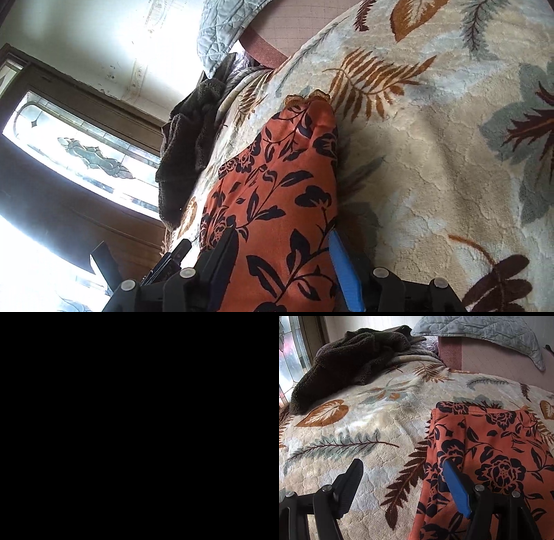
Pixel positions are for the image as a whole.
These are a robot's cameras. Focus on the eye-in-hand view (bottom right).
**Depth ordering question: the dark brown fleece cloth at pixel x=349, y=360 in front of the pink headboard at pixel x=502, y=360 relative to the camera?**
Yes

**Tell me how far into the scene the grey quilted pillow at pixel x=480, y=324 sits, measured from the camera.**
About 36.6 centimetres

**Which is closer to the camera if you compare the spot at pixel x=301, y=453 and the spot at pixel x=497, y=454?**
The spot at pixel x=497, y=454

